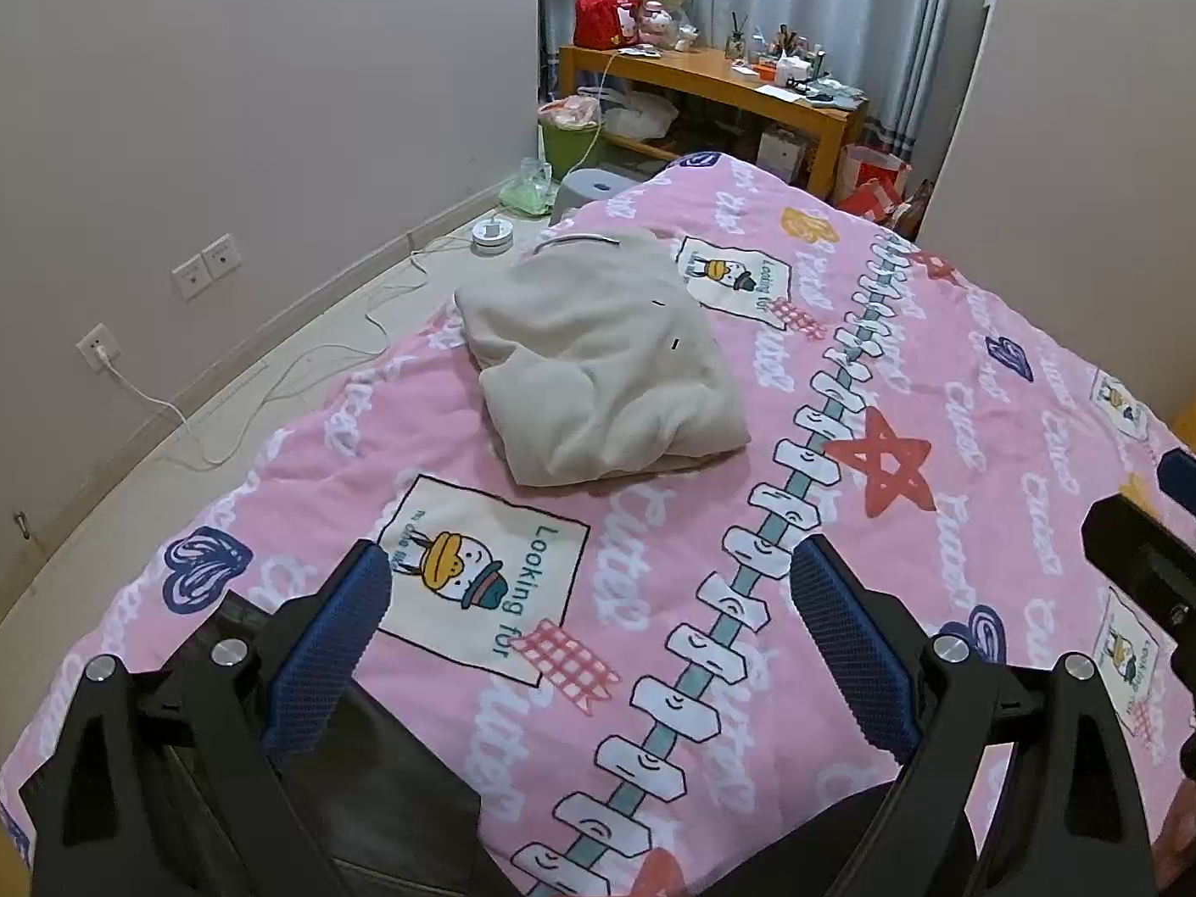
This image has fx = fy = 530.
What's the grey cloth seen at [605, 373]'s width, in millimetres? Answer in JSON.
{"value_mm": 246}

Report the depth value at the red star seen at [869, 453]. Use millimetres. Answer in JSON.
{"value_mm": 583}

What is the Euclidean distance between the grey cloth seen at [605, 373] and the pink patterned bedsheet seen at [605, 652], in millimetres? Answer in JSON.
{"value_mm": 267}

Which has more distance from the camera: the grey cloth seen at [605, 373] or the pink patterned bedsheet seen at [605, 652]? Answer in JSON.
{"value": "grey cloth"}

